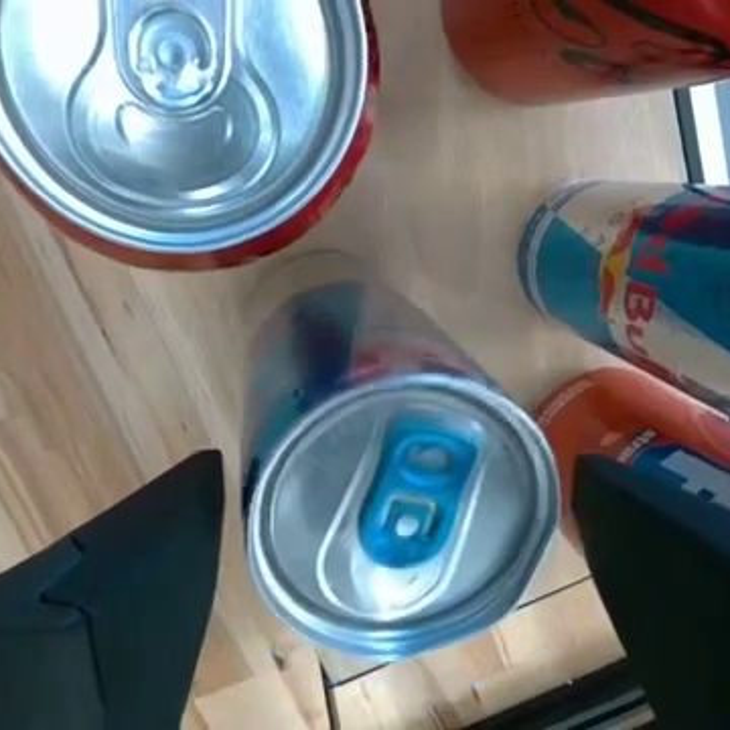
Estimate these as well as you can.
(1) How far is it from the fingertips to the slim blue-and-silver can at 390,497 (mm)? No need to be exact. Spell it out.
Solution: seven millimetres
